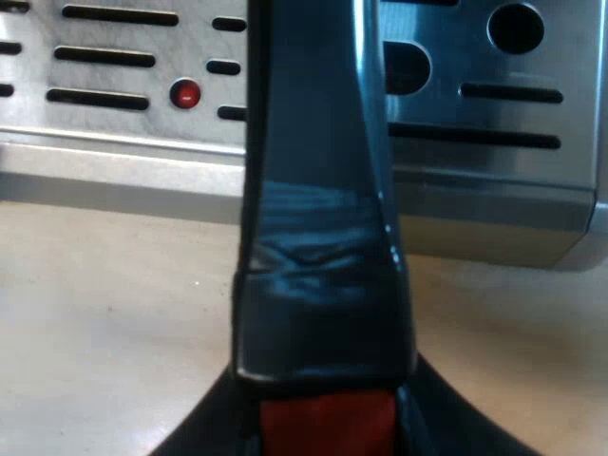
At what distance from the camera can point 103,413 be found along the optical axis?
0.247 m

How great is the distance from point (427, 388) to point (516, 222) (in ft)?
0.420

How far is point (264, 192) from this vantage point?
85 millimetres

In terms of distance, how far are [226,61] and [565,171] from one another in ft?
0.396

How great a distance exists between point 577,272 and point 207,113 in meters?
0.164

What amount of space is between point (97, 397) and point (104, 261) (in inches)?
2.27

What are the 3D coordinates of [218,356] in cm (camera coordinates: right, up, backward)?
(-4.0, -5.0, -24.7)

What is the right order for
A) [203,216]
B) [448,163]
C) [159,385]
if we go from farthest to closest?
[159,385] > [203,216] > [448,163]

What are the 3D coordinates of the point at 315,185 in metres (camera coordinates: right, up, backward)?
(0.000, 0.008, -0.086)

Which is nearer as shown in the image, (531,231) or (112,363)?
(531,231)

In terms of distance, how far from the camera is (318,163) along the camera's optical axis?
0.086 meters

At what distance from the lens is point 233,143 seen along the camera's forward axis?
20.1 centimetres

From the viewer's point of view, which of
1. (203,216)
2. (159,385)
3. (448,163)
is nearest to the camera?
(448,163)

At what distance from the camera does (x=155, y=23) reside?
8.17 inches

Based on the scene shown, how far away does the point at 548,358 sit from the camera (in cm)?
24.1

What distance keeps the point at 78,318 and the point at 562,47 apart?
0.217 meters

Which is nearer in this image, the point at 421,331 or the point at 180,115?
the point at 180,115

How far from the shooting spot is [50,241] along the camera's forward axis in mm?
257

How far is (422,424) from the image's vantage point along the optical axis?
0.246 ft

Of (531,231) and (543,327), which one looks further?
(543,327)

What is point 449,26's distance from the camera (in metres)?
0.201

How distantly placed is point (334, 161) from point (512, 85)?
0.134 m

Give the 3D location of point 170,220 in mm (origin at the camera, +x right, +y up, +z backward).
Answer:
(-63, 8, -256)
